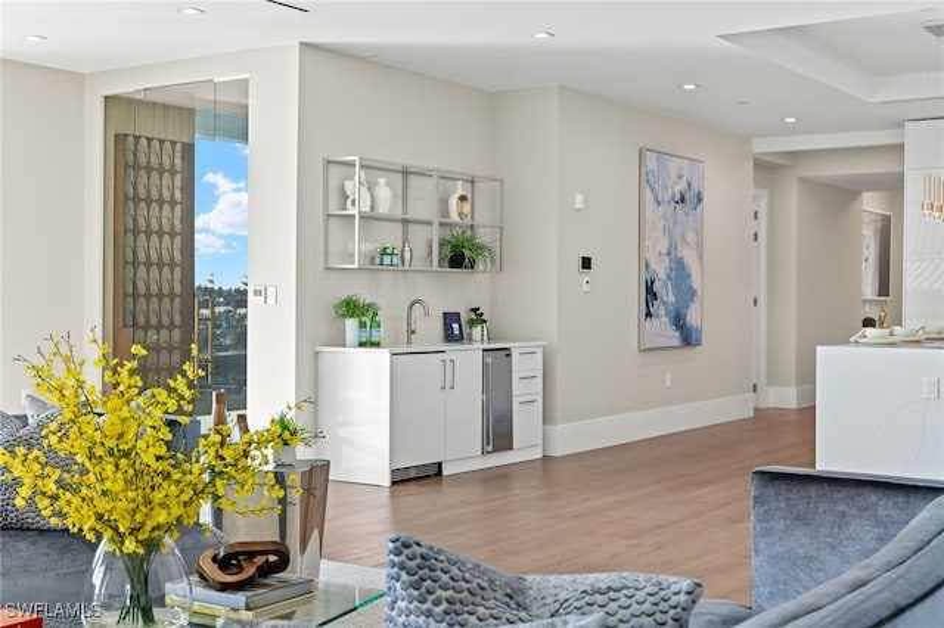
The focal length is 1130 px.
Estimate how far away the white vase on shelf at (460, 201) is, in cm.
821.9
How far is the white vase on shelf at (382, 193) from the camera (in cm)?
743.8
